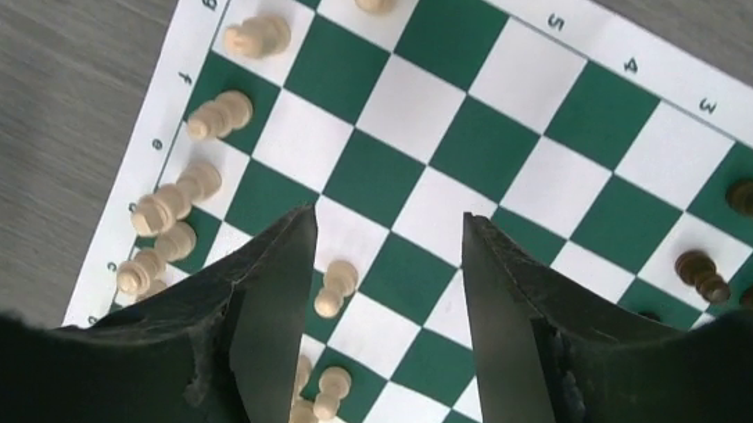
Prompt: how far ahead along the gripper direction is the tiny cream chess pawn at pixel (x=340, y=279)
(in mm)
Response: 39

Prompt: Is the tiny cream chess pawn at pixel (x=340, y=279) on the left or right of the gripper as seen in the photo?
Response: left

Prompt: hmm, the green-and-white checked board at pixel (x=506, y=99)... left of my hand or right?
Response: right

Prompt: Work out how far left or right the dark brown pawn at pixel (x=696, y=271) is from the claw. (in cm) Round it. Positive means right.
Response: 13

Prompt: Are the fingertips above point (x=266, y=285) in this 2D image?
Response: yes

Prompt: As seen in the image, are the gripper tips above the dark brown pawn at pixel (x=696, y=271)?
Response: yes

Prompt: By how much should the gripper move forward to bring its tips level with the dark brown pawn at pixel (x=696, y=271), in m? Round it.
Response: 0.03

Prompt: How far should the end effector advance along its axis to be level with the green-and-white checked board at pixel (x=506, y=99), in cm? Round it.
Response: 9

